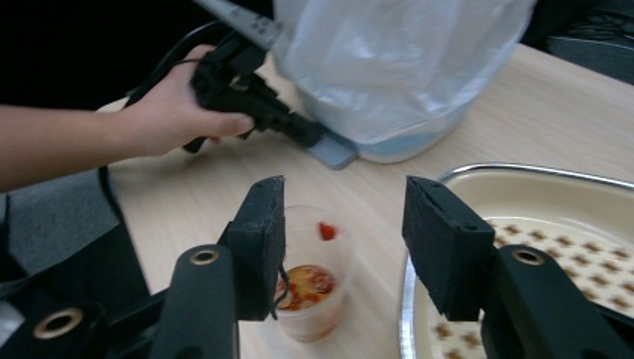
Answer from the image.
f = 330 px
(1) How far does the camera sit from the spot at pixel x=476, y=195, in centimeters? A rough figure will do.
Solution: 18
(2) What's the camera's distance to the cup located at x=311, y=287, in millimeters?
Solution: 230
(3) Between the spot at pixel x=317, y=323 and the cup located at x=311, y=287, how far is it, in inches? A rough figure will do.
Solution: 1
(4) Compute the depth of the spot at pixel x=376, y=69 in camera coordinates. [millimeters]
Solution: 248
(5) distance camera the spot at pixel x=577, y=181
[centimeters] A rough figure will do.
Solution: 17
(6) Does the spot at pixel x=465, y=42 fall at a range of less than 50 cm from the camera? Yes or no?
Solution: yes
